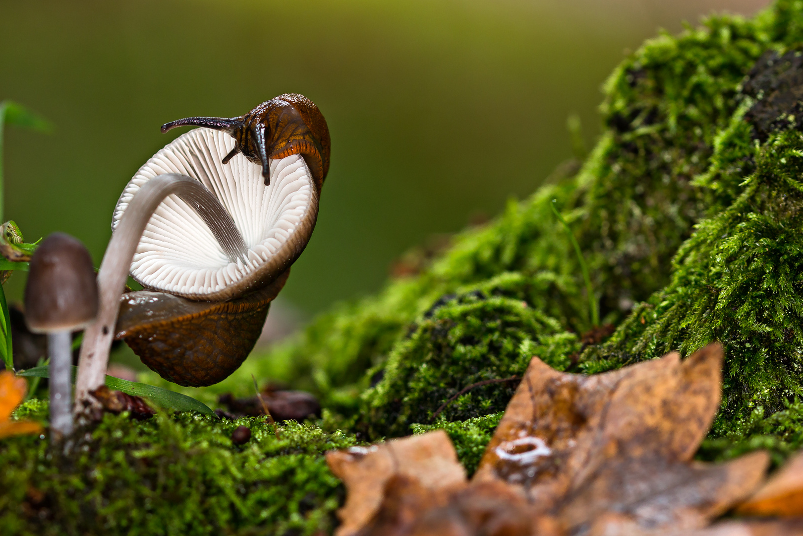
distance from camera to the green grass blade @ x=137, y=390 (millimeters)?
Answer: about 132 millimeters
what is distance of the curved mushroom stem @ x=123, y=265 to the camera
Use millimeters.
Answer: about 116 millimeters
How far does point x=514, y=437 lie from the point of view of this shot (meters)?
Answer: about 0.107 meters
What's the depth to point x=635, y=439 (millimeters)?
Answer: about 95 millimeters
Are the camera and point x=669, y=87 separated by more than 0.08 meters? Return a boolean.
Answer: true
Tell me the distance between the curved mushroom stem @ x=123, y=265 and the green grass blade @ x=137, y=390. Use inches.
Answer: about 1.2 inches
